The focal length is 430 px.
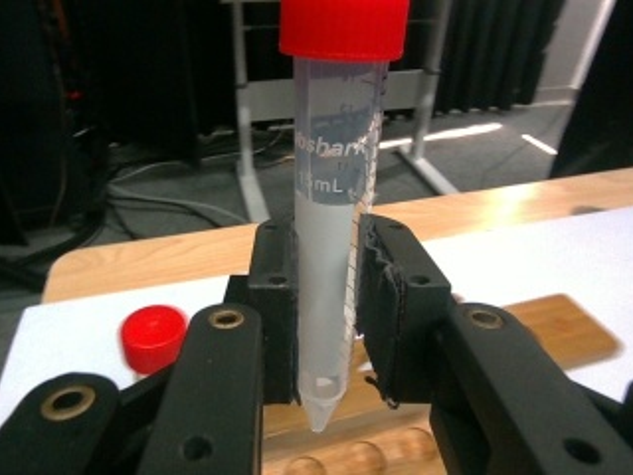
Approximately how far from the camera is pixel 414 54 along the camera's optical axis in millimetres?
2086

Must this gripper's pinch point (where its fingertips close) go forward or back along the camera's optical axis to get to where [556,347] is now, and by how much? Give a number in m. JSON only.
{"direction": "forward", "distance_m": 0.077}

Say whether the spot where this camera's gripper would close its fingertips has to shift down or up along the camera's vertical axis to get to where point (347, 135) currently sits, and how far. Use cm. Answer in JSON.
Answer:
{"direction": "up", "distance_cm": 2.4}

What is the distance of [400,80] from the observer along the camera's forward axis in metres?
1.704

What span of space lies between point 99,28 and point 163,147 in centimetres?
47.6

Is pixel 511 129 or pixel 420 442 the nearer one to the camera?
pixel 420 442

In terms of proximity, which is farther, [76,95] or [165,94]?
[76,95]

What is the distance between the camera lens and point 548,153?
2.037m

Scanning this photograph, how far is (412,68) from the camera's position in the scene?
6.954 ft

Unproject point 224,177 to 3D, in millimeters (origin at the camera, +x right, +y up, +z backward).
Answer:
(-388, 253, -1785)

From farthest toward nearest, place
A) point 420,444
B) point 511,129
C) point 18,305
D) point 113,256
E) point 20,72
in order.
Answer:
point 511,129, point 18,305, point 20,72, point 113,256, point 420,444

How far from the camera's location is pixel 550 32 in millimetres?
2253

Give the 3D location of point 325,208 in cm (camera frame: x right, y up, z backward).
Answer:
(0.1, 0.5, -7.6)

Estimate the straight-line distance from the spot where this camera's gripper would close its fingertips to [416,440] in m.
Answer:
0.159

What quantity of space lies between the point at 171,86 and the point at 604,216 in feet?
4.516

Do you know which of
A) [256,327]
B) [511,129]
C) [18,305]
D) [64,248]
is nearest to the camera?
[256,327]

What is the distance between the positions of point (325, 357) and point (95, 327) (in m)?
0.256

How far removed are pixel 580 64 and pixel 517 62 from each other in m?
0.511

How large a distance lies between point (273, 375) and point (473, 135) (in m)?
2.306

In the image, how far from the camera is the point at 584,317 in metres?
0.205

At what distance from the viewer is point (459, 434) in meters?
0.071

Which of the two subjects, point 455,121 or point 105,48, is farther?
point 455,121

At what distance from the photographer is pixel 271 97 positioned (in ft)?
5.291

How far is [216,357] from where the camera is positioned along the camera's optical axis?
59 millimetres

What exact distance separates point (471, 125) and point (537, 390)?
2.443 meters

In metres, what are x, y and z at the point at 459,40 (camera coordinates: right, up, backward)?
(0.696, 0.961, -2.138)

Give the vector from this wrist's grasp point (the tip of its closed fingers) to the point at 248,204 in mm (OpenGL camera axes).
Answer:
(-253, 126, -1444)
